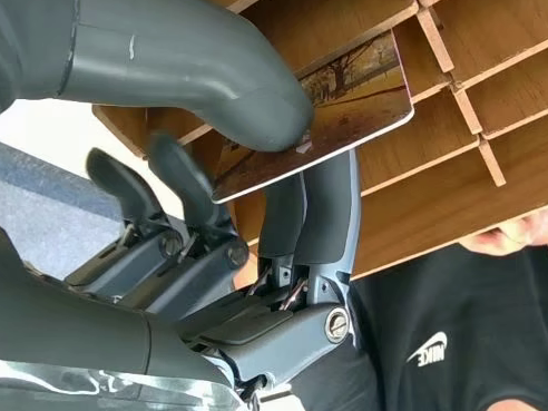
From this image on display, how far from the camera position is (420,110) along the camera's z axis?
172 millimetres

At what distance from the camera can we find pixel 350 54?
13.8cm

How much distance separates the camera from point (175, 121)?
163 mm

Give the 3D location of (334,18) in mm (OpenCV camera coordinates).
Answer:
(18, -56, 143)

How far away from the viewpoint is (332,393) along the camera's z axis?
658 mm

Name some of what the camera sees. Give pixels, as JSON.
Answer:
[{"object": "card", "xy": [332, 116]}]

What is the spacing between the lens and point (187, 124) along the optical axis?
6.25 inches

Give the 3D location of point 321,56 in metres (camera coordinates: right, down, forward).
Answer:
(0.014, -0.044, 0.140)

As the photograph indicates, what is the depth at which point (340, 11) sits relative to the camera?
5.62 inches

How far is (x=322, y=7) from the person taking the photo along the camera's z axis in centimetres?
14.7

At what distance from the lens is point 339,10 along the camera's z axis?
14.3cm
